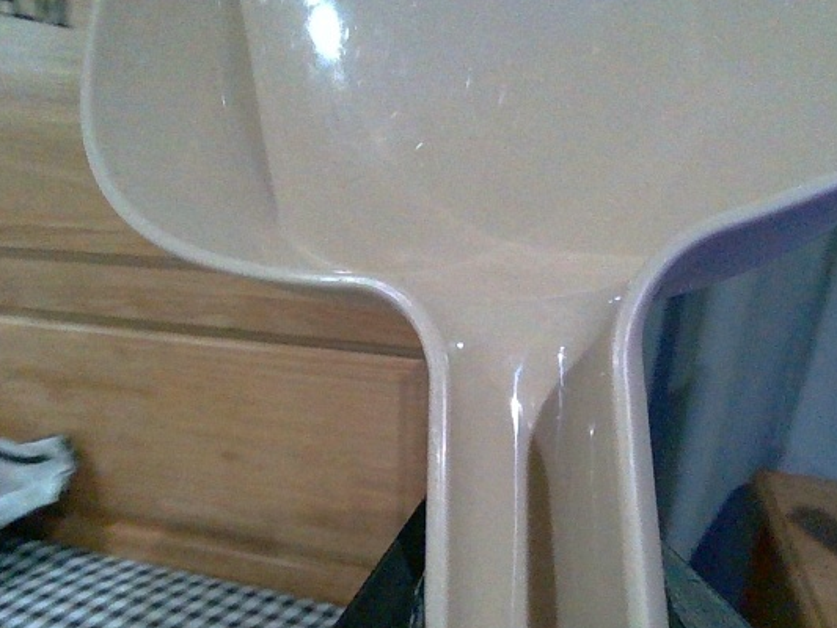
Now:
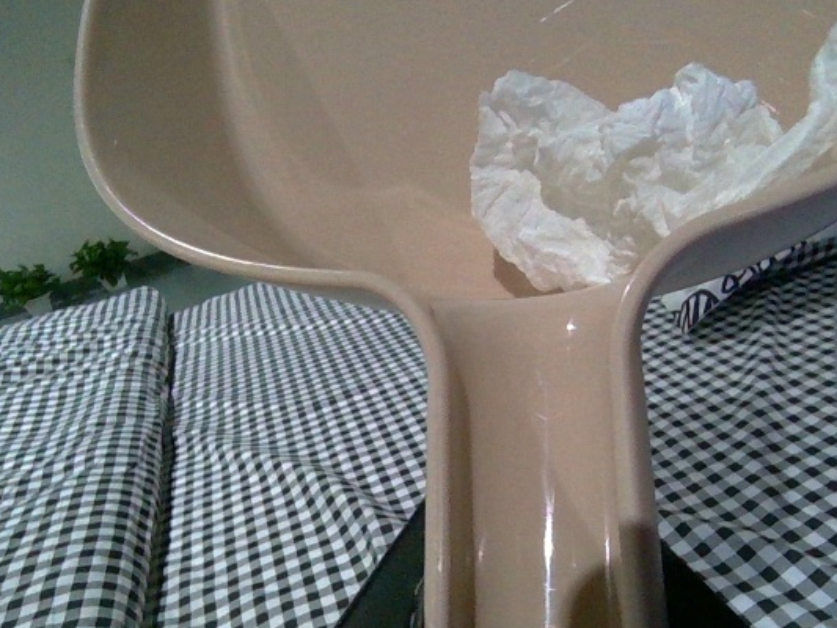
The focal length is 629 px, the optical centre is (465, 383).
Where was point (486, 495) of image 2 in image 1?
moved
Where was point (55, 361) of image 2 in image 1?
out of view
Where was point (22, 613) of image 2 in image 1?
out of view
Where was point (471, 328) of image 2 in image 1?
moved
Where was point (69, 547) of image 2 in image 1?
out of view
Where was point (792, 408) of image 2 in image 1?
hidden
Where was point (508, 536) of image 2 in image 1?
moved
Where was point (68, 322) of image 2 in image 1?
out of view
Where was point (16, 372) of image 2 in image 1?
out of view
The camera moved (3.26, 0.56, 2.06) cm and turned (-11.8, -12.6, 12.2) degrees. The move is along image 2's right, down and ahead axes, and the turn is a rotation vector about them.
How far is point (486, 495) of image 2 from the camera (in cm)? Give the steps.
In image 1: it moved, so can't triangulate
Depth ~ 8.4 cm
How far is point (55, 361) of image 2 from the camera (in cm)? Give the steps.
In image 1: out of view, so can't triangulate
Depth ~ 103.0 cm
